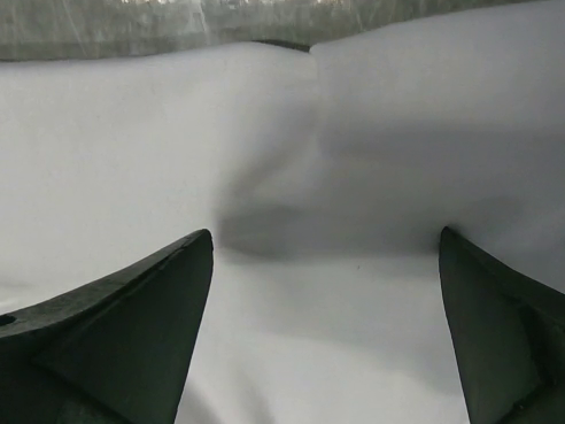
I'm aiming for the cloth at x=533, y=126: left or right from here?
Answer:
right
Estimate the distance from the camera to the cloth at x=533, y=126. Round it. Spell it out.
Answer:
thirteen centimetres
